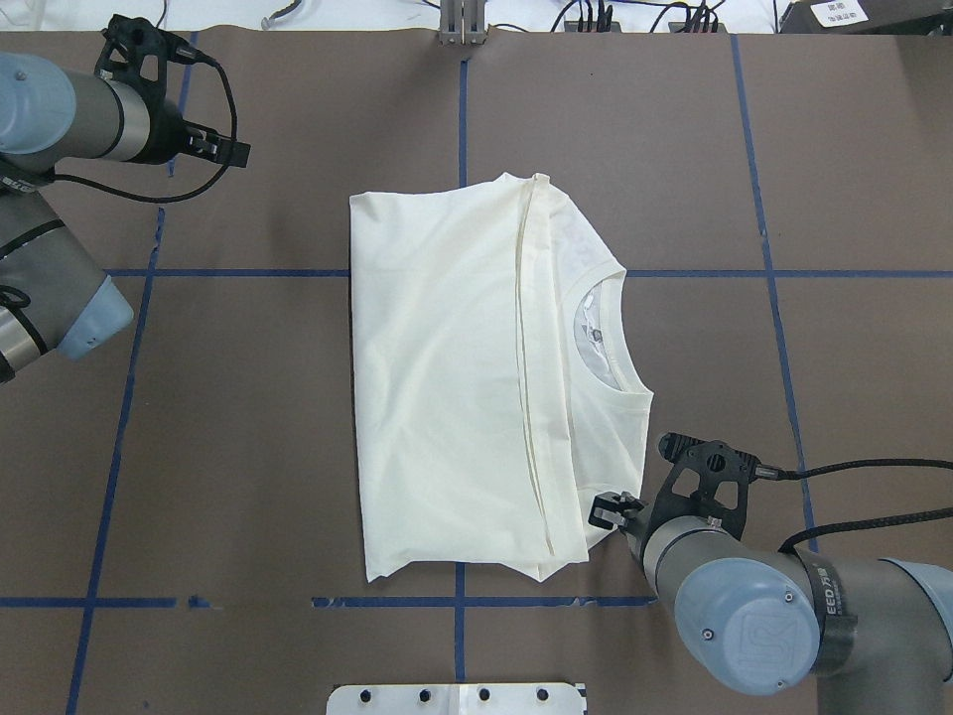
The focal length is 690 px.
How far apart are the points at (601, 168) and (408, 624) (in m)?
0.637
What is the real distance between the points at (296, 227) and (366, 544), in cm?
42.8
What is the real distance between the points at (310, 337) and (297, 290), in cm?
6.9
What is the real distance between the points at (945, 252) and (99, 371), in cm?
109.3
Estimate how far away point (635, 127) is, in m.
0.981
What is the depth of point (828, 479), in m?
0.806
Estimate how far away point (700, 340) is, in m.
0.867
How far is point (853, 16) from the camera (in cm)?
110.2
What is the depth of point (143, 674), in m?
0.731
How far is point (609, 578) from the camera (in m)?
0.766
